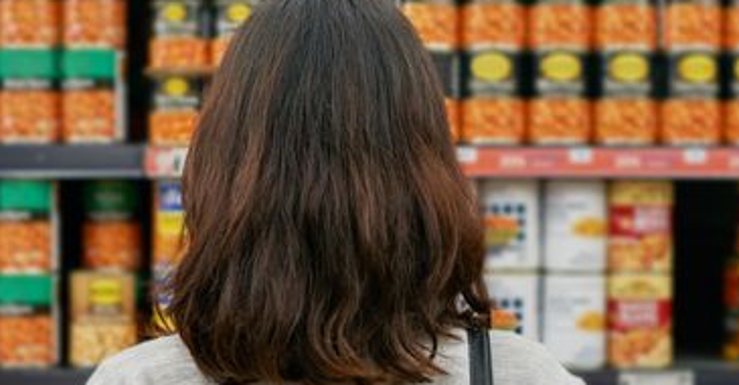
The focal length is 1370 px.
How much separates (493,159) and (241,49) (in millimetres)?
1884

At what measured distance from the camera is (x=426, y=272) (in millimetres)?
1027

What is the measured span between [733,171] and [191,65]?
119cm

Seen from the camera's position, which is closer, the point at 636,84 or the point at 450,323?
the point at 450,323

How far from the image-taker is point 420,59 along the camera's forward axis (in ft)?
3.53

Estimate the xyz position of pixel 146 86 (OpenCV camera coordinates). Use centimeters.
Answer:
(-60, -28, 368)

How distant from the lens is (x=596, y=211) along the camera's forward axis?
117 inches

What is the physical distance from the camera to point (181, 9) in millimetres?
3002

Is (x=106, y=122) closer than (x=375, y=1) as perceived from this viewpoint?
No

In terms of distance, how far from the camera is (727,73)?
300 centimetres

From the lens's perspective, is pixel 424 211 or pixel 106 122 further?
pixel 106 122

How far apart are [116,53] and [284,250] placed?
2.10 metres

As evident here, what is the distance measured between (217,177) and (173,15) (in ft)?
6.66

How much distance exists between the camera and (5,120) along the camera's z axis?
3001 millimetres

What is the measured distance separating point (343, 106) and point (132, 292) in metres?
2.08

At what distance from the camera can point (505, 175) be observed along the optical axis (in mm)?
2910

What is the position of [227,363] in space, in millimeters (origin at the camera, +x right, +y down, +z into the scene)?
(-105, 127, 1012)

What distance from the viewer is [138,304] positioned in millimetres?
3067

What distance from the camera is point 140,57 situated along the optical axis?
142 inches

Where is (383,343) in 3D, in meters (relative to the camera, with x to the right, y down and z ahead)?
(0.01, 0.11, 1.01)

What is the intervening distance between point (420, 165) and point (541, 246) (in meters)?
2.00
